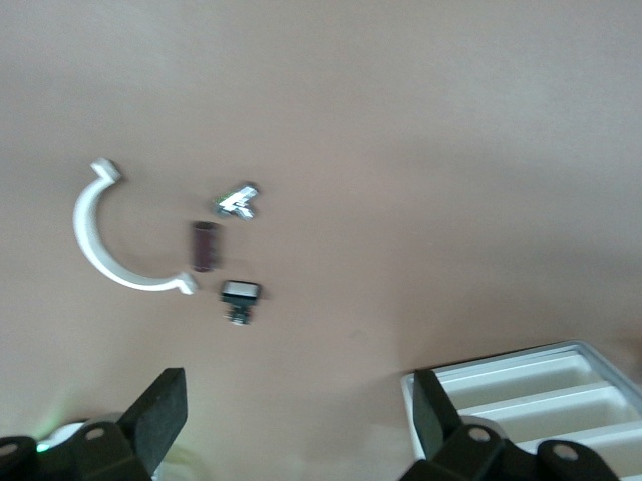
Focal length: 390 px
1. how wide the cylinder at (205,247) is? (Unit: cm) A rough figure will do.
I'd put it at 3 cm.
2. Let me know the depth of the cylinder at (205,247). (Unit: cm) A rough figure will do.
I'd say 50 cm.
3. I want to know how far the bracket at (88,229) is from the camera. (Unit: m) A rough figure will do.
Maybe 0.50 m.
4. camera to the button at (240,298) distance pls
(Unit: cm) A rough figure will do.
I'd estimate 52 cm.
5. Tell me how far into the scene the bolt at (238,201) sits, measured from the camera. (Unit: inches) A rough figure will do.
That's 19 in.
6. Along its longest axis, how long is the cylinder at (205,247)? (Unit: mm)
Approximately 65 mm.
